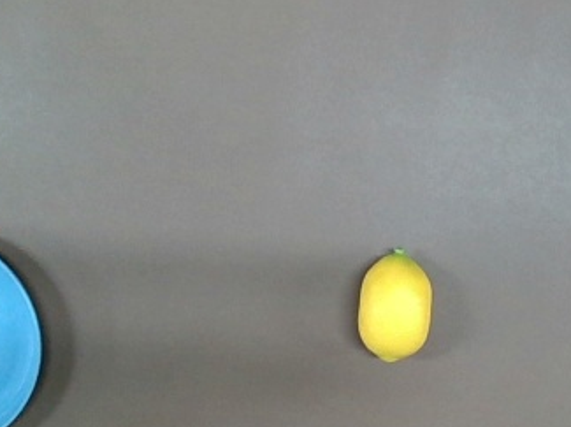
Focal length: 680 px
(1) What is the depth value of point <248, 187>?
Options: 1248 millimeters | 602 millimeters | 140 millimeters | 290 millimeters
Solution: 602 millimeters
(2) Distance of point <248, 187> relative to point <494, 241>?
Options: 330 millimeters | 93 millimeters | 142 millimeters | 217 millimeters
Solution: 217 millimeters
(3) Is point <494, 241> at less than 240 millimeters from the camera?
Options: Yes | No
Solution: No
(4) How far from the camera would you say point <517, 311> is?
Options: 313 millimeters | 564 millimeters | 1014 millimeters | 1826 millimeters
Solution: 564 millimeters
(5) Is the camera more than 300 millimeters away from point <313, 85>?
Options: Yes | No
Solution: Yes
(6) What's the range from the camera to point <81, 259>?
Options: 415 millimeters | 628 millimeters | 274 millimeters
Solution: 628 millimeters
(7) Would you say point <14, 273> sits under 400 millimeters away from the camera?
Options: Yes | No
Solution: No
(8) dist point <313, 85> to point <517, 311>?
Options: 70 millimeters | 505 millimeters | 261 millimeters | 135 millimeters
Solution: 261 millimeters
